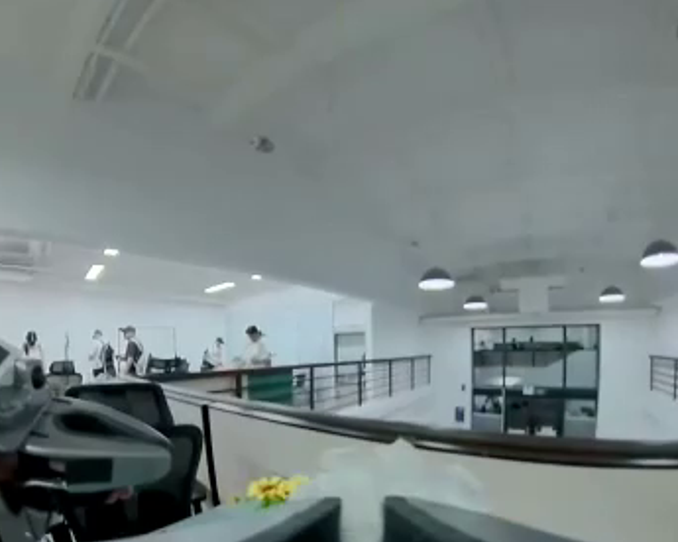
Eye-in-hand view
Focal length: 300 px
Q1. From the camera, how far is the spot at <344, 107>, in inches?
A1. It's about 115 in away.

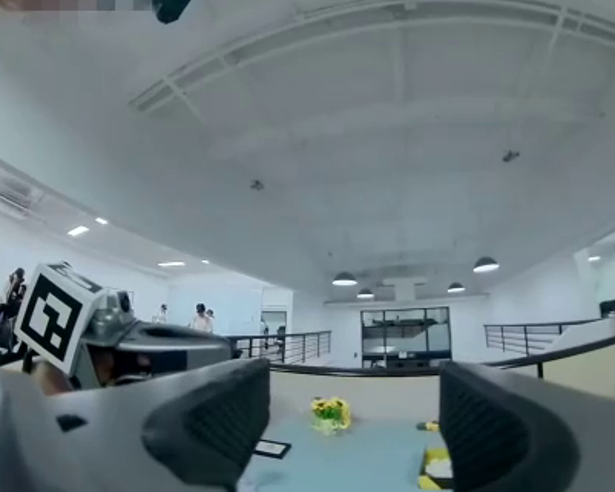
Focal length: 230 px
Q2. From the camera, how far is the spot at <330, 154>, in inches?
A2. It's about 125 in away.

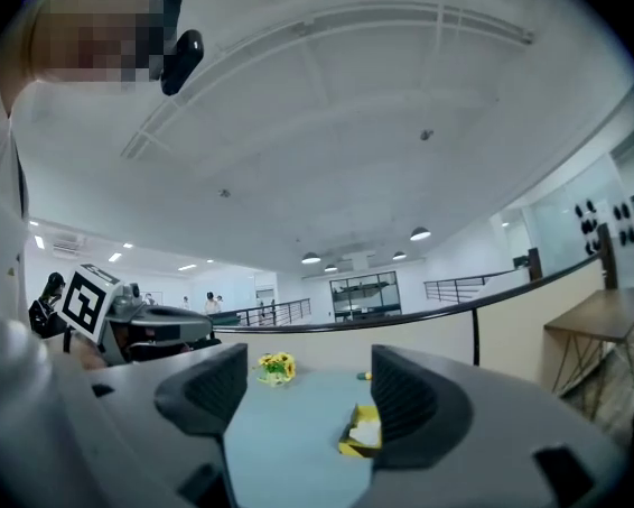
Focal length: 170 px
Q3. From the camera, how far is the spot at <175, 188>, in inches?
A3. It's about 93 in away.

